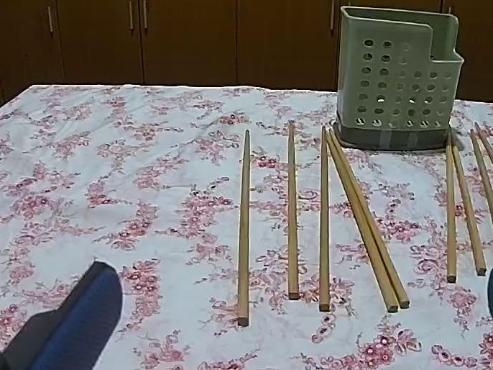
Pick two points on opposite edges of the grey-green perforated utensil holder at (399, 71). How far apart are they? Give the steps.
Physical span ~ 12.9 cm
Edges: (338, 77), (457, 81)
Span in the image = sqrt((457 - 338)**2 + (81 - 77)**2) = 119 px
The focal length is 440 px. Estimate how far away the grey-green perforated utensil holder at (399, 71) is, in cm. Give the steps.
Depth = focal length * physical span / span in the image = 440 * 12.9 / 119 = 47.7 cm
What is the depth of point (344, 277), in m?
0.308
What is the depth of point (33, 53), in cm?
159.4
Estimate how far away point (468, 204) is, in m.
0.389
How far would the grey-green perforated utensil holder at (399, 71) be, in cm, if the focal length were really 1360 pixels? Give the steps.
Depth = focal length * physical span / span in the image = 1360 * 12.9 / 119 = 147.4 cm
